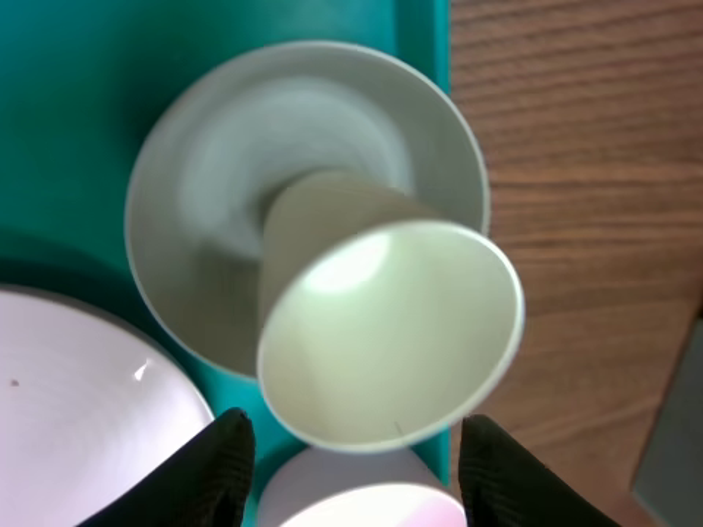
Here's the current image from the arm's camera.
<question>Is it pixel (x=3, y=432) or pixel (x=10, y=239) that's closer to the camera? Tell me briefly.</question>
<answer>Pixel (x=10, y=239), by the look of it.</answer>
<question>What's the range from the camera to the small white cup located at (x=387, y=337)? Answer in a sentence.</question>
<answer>The camera is 17.6 cm from the small white cup located at (x=387, y=337).</answer>
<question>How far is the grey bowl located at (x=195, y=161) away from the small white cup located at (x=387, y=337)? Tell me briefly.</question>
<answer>Around 9.6 cm, point to point.</answer>
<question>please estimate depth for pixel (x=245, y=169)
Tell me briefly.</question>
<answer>About 18.6 cm from the camera.</answer>
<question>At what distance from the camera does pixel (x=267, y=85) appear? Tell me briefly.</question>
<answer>About 16.9 cm.</answer>
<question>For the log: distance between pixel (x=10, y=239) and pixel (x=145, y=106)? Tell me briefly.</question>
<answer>Estimated: 7.4 cm.</answer>
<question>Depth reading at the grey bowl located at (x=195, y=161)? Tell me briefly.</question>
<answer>Depth: 17.7 cm.</answer>
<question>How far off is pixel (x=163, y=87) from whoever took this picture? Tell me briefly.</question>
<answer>About 17.2 cm.</answer>
